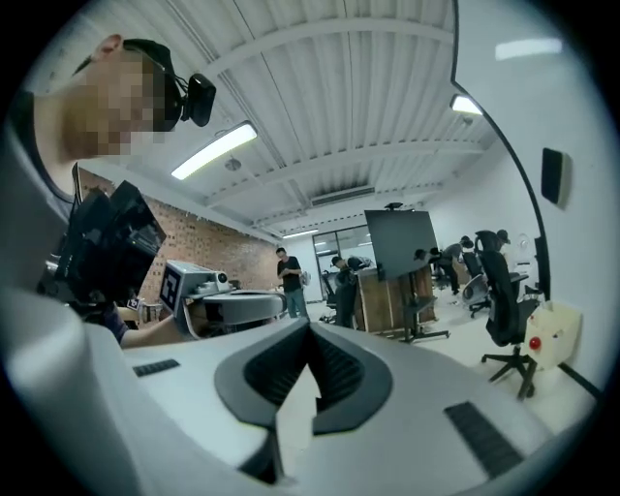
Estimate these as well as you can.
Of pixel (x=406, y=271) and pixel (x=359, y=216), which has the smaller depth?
Pixel (x=406, y=271).
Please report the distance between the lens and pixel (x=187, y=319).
0.5 feet.
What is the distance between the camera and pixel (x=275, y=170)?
7.4 feet.
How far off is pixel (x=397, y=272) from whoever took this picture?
4.4 feet.
